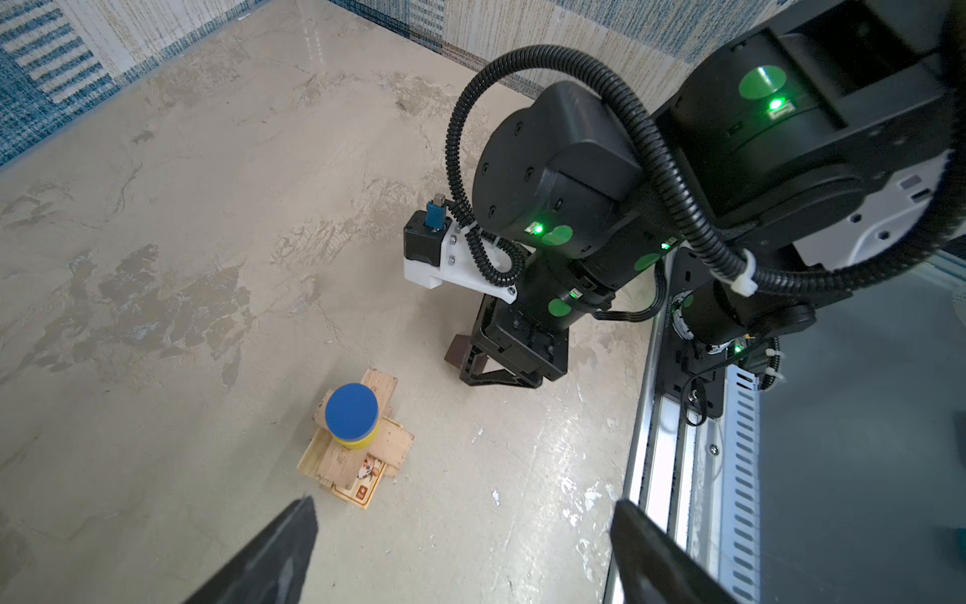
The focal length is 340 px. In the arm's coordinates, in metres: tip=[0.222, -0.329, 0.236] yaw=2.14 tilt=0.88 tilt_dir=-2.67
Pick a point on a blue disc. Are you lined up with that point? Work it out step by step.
Blue disc: pixel (351, 410)
Going straight down, the gripper lands at: (430, 461)
Gap right in the image: about -0.053 m
Gap up in the image: about 0.029 m
Image right, in the arm's axes = (cos(yaw), sin(yaw)) = (cos(2.14), sin(2.14)) = (-0.539, 0.842)
Image up, in the arm's axes = (-sin(yaw), cos(yaw)) = (-0.842, -0.539)
Move = gap right * image right + gap up * image up = -0.053 * (-0.539, 0.842) + 0.029 * (-0.842, -0.539) = (0.004, -0.060) m
New position = tip + move = (0.222, -0.329) + (0.004, -0.060) = (0.226, -0.389) m
Distance to move = sqrt(0.004^2 + (-0.060)^2) = 0.060 m
Lined up (within 0.02 m)? 0.060 >= 0.02, so no
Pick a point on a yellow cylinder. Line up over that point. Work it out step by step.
Yellow cylinder: pixel (355, 444)
Going straight down, the gripper lands at: (430, 461)
Gap right in the image: about -0.050 m
Gap up in the image: about 0.012 m
Image right, in the arm's axes = (cos(yaw), sin(yaw)) = (cos(2.14), sin(2.14)) = (-0.539, 0.842)
Image up, in the arm's axes = (-sin(yaw), cos(yaw)) = (-0.842, -0.539)
Move = gap right * image right + gap up * image up = -0.050 * (-0.539, 0.842) + 0.012 * (-0.842, -0.539) = (0.017, -0.049) m
New position = tip + move = (0.222, -0.329) + (0.017, -0.049) = (0.239, -0.378) m
Distance to move = sqrt(0.017^2 + (-0.049)^2) = 0.052 m
Lined up before the move (within 0.02 m)? 0.052 >= 0.02, so no
